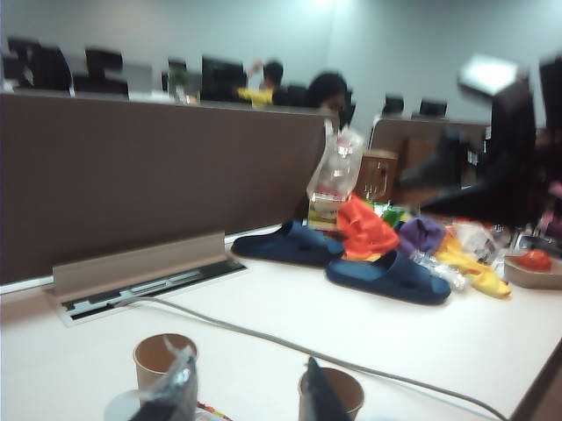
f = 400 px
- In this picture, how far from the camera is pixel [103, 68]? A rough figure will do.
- 348 cm
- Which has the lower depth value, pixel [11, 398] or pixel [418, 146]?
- pixel [11, 398]
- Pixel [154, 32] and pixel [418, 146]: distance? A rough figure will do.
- 367 cm
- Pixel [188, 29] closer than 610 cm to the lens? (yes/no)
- yes
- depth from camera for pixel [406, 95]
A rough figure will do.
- 452 cm
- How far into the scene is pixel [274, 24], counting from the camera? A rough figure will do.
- 477 cm
